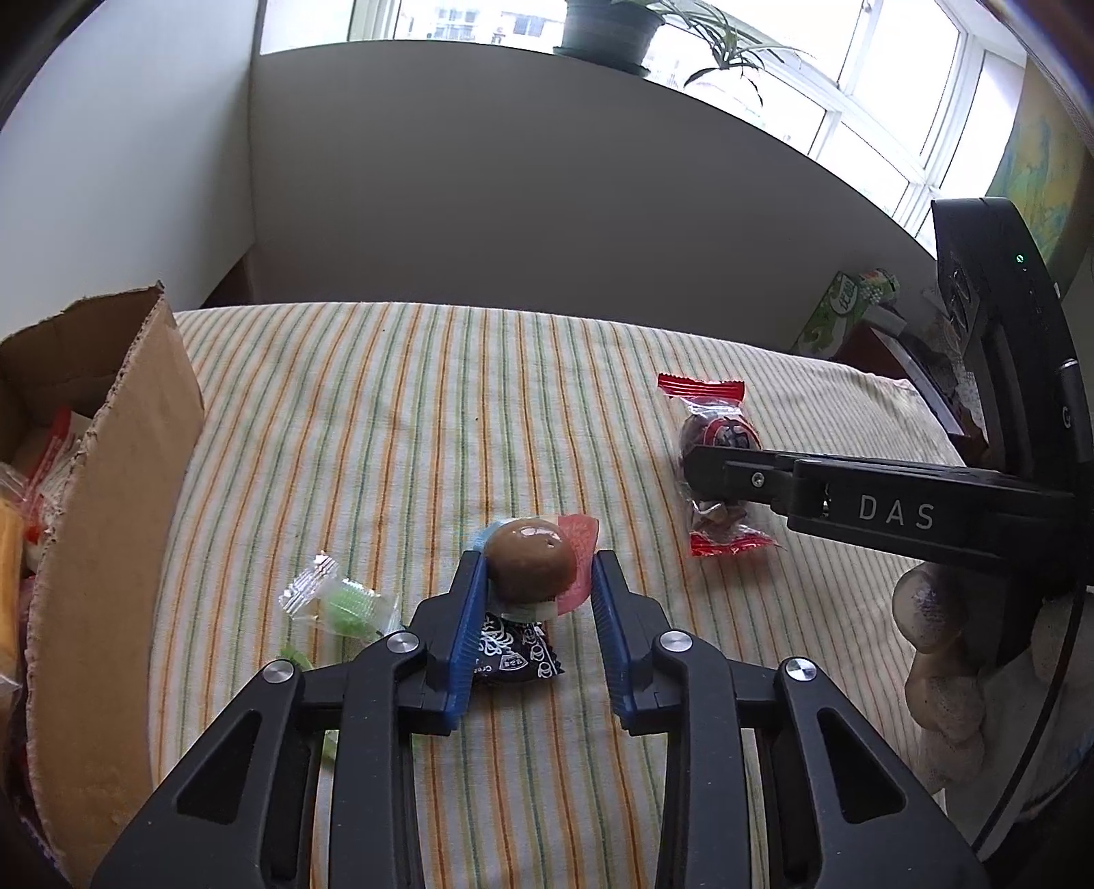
- narrower than 0.04 m, the brown egg-shaped snack at x=530, y=556?
(a) No (b) Yes
- b
- Depth to the brown egg-shaped snack at x=530, y=556, please.
(a) 0.54 m (b) 0.11 m (c) 0.05 m (d) 0.24 m
- b
